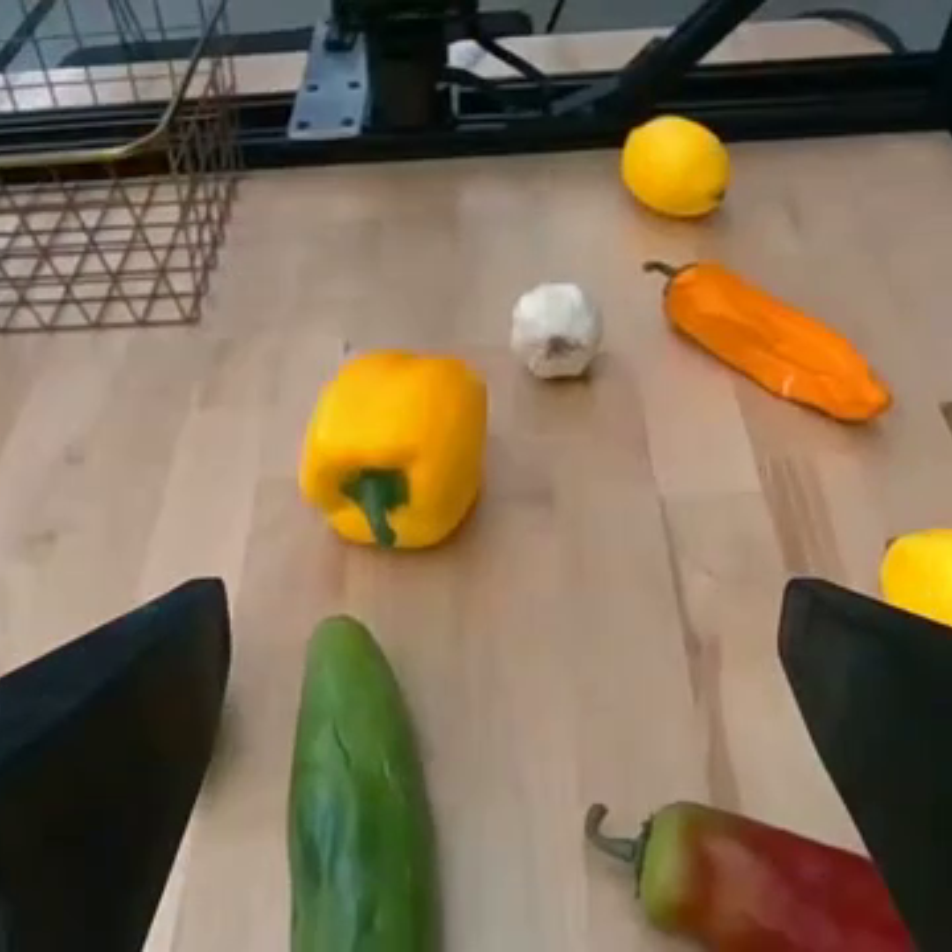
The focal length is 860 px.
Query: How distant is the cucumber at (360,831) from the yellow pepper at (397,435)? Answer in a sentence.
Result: The distance is about 14.5 cm.
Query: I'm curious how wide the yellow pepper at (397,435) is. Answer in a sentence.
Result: I'd estimate 7.2 cm.
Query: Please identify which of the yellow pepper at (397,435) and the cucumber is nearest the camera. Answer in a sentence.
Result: That's the cucumber.
